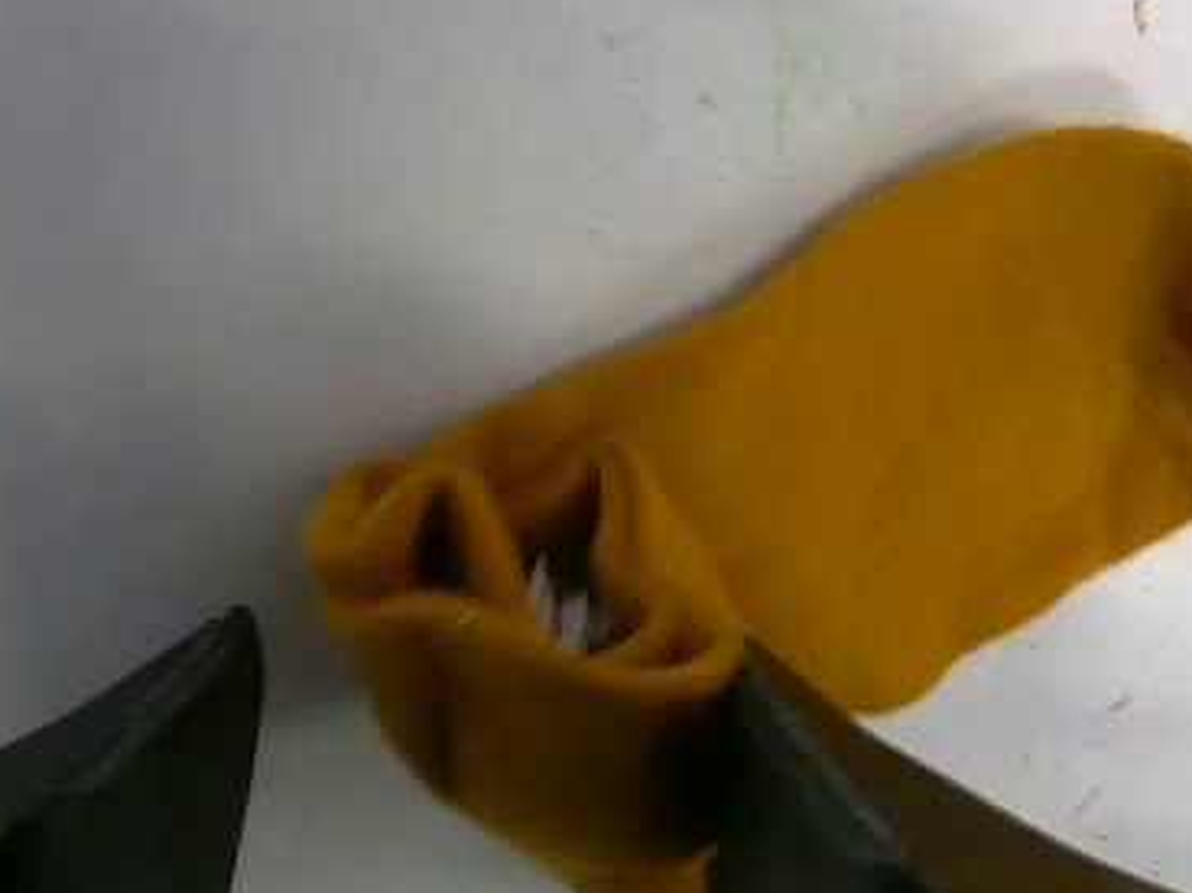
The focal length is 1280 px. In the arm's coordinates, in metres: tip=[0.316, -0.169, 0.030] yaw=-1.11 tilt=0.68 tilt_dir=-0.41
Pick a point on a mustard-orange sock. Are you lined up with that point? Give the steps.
Mustard-orange sock: at (927, 414)
Going straight down, the gripper lands at: (480, 652)
Gap right in the image ≈ 0.078 m
Gap up in the image ≈ 0.011 m
Image right, in the arm's axes = (cos(yaw), sin(yaw)) = (cos(-1.11), sin(-1.11)) = (0.445, -0.896)
Image up, in the arm's axes = (-sin(yaw), cos(yaw)) = (0.896, 0.445)
Move = gap right × image right + gap up × image up = 0.078 × (0.445, -0.896) + 0.011 × (0.896, 0.445) = (0.045, -0.065) m
New position = tip + move = (0.316, -0.169) + (0.045, -0.065) = (0.361, -0.234) m
Length of the move = √(0.045² + (-0.065)²) = 0.079 m
Lined up (within 0.02 m)? 0.079 ≥ 0.02, so no
